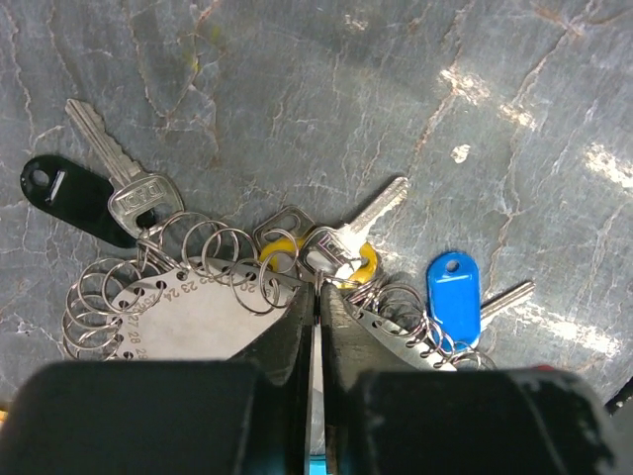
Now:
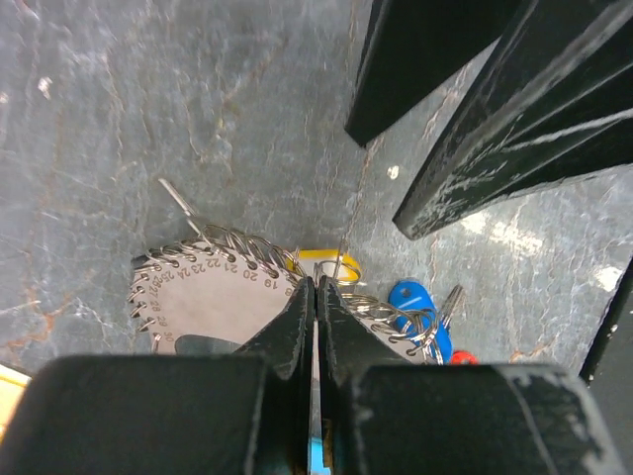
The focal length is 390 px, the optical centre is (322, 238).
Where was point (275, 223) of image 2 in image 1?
[284, 221]
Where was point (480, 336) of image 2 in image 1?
[527, 352]
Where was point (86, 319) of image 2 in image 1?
[33, 337]
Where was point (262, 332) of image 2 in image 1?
on the gripper
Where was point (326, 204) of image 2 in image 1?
[359, 197]
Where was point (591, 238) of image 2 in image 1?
out of view
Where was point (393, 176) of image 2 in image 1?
[459, 159]
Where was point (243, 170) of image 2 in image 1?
[236, 144]
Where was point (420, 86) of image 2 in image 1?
moved
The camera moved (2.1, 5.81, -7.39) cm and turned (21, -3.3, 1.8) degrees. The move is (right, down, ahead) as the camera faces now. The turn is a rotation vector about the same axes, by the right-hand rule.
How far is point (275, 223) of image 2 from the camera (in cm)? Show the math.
Same point in image 1: (284, 221)
Lens distortion: small
With the camera's turn undone = (284, 221) rotated by (-21, 3.3, -1.8) degrees = (307, 369)
Shift in y = 369 - 223 = 146 px
Pixels from centre = 369 - 238 = 131 px
Depth = (focal length × move down - pixels from centre × move ahead) / shift = (390 × 5.81 - 131 × (-7.39)) / 146 = (2265.9 - (-968.09)) / 146 = 3233.99 / 146 = 22.2 cm
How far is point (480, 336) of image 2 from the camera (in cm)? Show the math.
Same point in image 1: (527, 352)
Lens distortion: small
With the camera's turn undone = (527, 352) rotated by (-21, 3.3, -1.8) degrees = (611, 534)
Shift in y = 534 - 336 = 198 px
Pixels from centre = 534 - 238 = 296 px
Depth = (focal length × move down - pixels from centre × move ahead) / shift = (390 × 5.81 - 296 × (-7.39)) / 198 = (2265.9 - (-2187.44)) / 198 = 4453.34 / 198 = 22.5 cm
